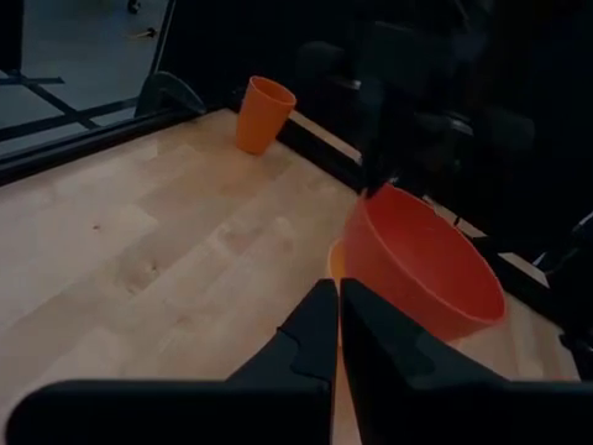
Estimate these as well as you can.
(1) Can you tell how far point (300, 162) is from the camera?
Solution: 0.733m
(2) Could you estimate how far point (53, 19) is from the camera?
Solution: 2.692m
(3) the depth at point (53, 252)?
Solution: 0.361m
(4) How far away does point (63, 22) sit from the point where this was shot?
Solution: 2.717m
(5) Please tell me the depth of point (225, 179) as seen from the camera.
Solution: 0.578m
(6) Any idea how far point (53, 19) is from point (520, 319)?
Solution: 3.247m
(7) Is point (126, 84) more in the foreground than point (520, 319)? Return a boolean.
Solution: false
